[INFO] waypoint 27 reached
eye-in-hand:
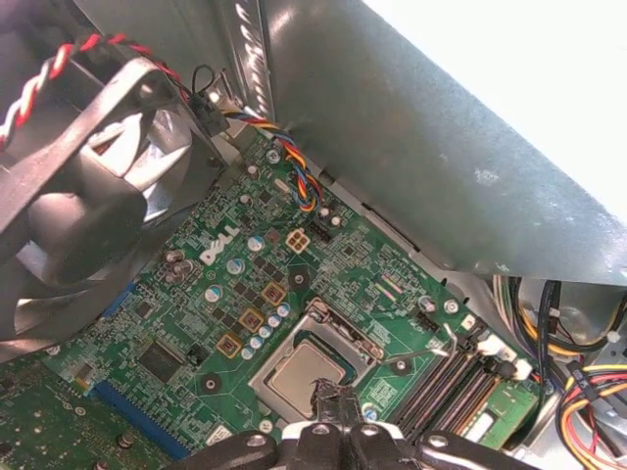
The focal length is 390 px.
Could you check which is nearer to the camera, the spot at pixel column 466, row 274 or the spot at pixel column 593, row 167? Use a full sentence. The nearer to the camera, of the spot at pixel column 466, row 274 and the spot at pixel column 593, row 167, is the spot at pixel column 593, row 167.
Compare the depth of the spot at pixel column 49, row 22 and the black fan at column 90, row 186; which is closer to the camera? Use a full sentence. Between the spot at pixel column 49, row 22 and the black fan at column 90, row 186, the one closer to the camera is the spot at pixel column 49, row 22.
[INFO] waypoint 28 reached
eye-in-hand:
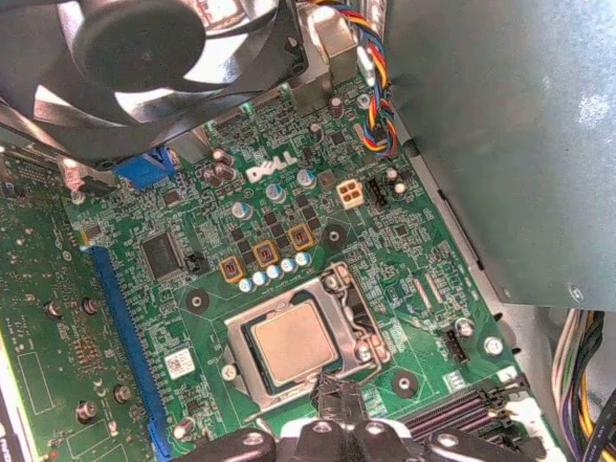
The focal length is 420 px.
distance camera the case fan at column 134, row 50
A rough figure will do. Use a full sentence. The distance between the lens and the case fan at column 134, row 50 is 12 cm.
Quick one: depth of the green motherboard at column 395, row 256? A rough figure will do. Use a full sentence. The range from the camera to the green motherboard at column 395, row 256 is 20 cm.
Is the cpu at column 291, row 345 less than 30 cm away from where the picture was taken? Yep.
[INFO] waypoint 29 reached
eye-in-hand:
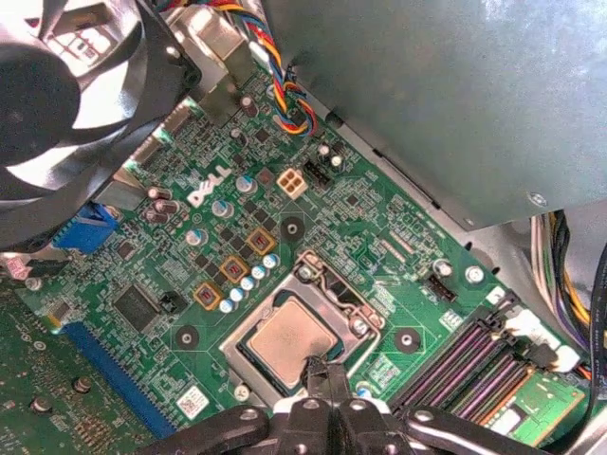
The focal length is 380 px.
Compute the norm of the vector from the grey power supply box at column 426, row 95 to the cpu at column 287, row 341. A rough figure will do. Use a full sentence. The segment joining the grey power supply box at column 426, row 95 and the cpu at column 287, row 341 has a length of 12 cm.
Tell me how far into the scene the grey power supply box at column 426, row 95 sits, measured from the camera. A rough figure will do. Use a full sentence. The distance between the lens and the grey power supply box at column 426, row 95 is 11 cm.
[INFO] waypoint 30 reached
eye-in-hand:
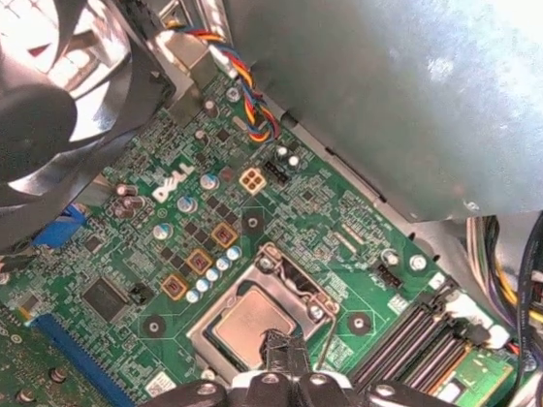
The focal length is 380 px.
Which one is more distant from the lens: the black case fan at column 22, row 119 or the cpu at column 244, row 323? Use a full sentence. Of the black case fan at column 22, row 119 and the cpu at column 244, row 323, the camera is farther from the cpu.
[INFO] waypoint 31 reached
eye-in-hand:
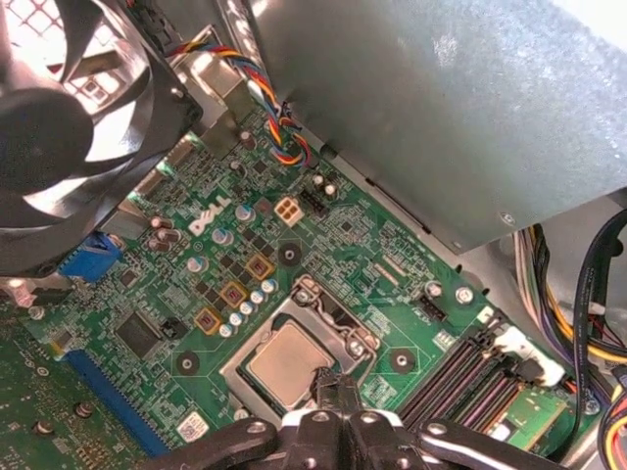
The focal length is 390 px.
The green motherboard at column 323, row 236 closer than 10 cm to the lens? Nope.
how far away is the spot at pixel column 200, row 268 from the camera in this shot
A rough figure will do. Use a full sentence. Relative to the camera, the spot at pixel column 200, row 268 sits at a depth of 20 cm.
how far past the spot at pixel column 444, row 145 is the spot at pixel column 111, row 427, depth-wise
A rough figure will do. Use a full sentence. The depth of the spot at pixel column 111, row 427 exceeds that of the spot at pixel column 444, row 145 by 6 cm.
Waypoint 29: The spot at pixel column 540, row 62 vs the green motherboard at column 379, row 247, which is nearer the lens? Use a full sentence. Between the spot at pixel column 540, row 62 and the green motherboard at column 379, row 247, the lens is nearest to the spot at pixel column 540, row 62.
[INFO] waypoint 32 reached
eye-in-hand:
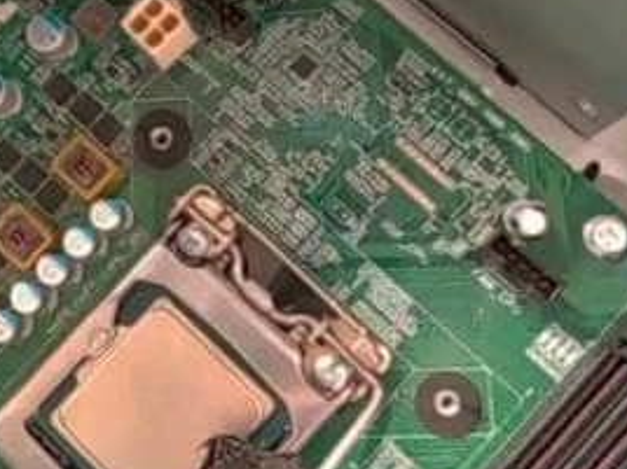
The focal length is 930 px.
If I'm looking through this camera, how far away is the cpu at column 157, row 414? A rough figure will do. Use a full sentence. The image puts the cpu at column 157, row 414 at a depth of 18 cm.
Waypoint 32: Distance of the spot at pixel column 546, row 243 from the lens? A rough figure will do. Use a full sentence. The camera is separated from the spot at pixel column 546, row 243 by 19 cm.
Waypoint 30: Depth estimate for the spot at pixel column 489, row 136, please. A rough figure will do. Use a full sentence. By my estimate, the spot at pixel column 489, row 136 is 10 cm from the camera.
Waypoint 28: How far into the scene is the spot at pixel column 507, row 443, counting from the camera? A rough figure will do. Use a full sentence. Seen from the camera, the spot at pixel column 507, row 443 lies at a depth of 18 cm.
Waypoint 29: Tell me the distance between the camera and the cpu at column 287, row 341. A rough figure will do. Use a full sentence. The cpu at column 287, row 341 is at a depth of 18 cm.
